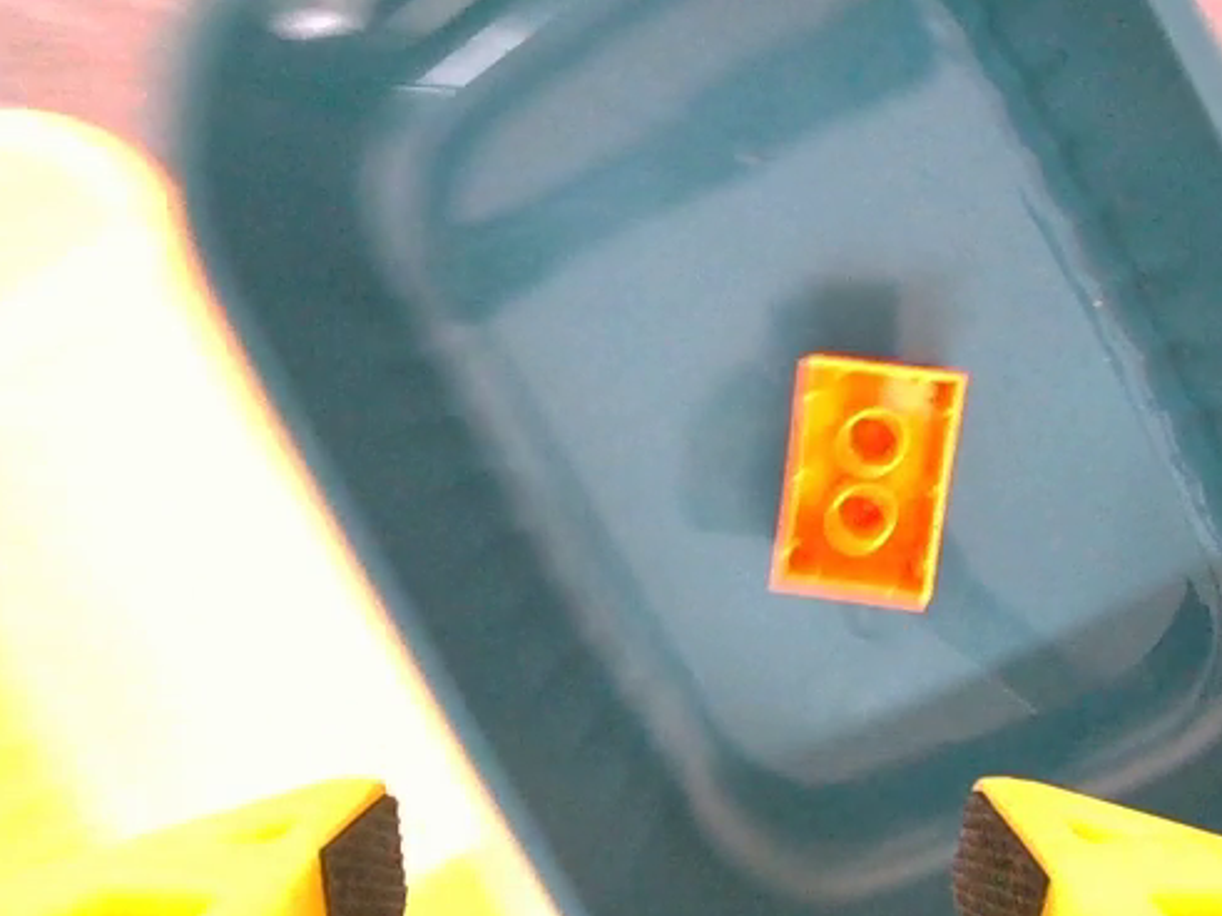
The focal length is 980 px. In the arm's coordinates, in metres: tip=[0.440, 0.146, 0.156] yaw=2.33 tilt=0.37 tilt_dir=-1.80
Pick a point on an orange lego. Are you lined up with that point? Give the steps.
Orange lego: at (869, 481)
Going straight down, the gripper lands at: (791, 548)
Gap right in the picture: about 0.016 m
Gap up in the picture: about 0.014 m
Picture right, in the arm's axes = (cos(yaw), sin(yaw)) = (cos(2.33), sin(2.33)) = (-0.688, 0.725)
Picture up, in the arm's axes = (-sin(yaw), cos(yaw)) = (-0.725, -0.688)
Move = gap right * picture right + gap up * picture up = 0.016 * (-0.688, 0.725) + 0.014 * (-0.725, -0.688) = (-0.021, 0.002) m
Goal = tip + move = (0.440, 0.146) + (-0.021, 0.002) = (0.419, 0.148) m
Distance to move = sqrt((-0.021)^2 + 0.002^2) = 0.021 m
Lined up (within 0.02 m)? 0.021 >= 0.02, so no
